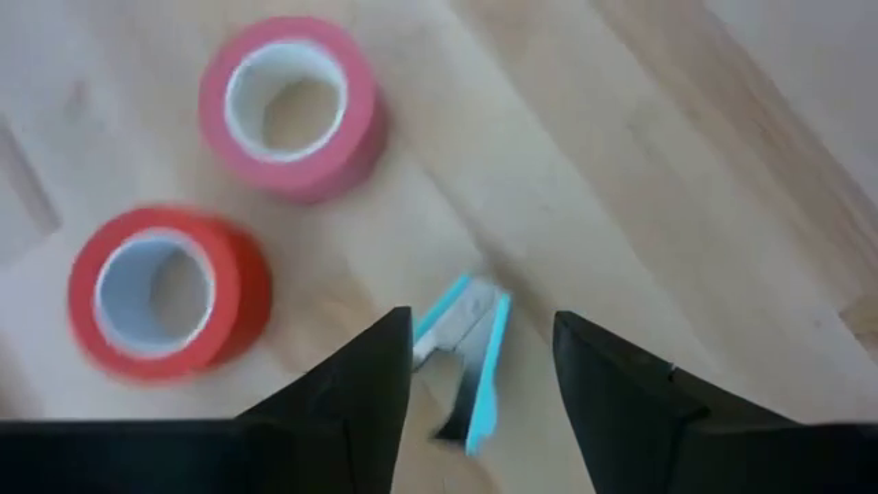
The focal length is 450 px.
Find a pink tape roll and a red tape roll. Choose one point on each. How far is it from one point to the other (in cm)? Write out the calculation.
Pink tape roll: pixel (291, 48), depth ≈ 15.4 cm
Red tape roll: pixel (120, 334), depth ≈ 15.3 cm
Offset in the image plane ≈ 11.6 cm
Depth offset = 15.4 - 15.3 = 0.1 cm
Straight-line distance = √(offset in the image plane² + depth offset²) = √(11.6² + 0.1²) = 11.6 cm
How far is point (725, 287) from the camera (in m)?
0.162
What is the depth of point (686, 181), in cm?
16.7
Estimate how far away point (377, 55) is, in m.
0.180
